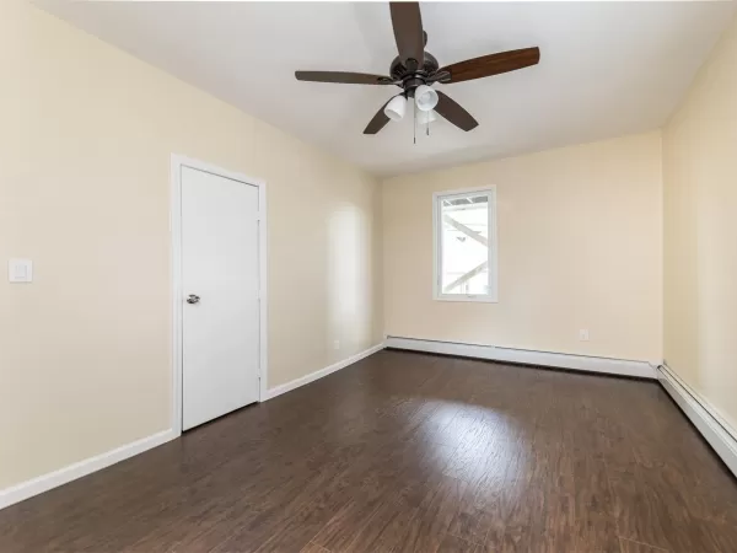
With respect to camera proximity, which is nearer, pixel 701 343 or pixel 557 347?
pixel 701 343

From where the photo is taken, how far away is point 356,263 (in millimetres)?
4570

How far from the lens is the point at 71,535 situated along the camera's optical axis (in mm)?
1643

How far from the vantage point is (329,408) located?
2955 mm

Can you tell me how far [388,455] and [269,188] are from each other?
8.30 ft

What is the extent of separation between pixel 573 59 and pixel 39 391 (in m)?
3.75

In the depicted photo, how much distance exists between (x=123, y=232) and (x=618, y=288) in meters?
4.49

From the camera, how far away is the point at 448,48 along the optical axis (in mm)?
2065

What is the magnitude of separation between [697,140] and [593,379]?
241 centimetres

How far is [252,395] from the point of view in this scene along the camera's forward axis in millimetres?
3137

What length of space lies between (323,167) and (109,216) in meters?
2.21

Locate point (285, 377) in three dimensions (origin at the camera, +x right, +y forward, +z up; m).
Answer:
(-0.80, 3.45, -1.02)

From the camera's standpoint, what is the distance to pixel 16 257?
1.92 meters

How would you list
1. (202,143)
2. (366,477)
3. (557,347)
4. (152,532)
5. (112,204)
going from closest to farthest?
(152,532) < (366,477) < (112,204) < (202,143) < (557,347)

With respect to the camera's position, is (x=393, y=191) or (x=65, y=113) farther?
(x=393, y=191)

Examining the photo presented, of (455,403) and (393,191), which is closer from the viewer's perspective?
(455,403)

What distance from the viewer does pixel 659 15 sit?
66.6 inches

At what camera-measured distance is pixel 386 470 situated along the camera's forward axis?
6.50 feet

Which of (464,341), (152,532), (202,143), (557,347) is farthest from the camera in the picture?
(464,341)

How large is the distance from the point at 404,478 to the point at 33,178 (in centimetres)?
259

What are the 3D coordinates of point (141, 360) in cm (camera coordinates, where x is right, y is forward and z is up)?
(-149, 241, -56)

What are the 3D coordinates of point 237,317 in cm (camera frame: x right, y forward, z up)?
(-111, 304, -36)

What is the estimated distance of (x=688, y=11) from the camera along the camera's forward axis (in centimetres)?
166
